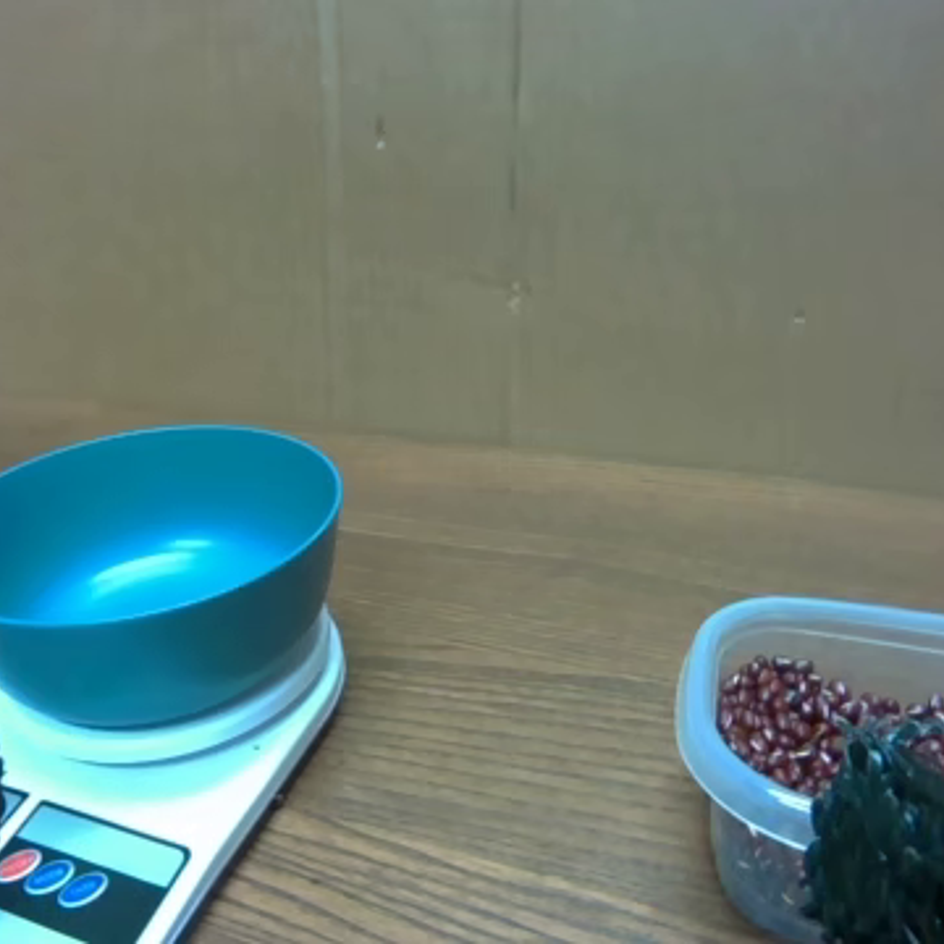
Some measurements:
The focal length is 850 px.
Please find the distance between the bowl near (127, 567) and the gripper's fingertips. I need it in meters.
0.356m
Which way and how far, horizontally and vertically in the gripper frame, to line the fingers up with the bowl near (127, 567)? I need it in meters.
left: 0.147m; down: 0.148m
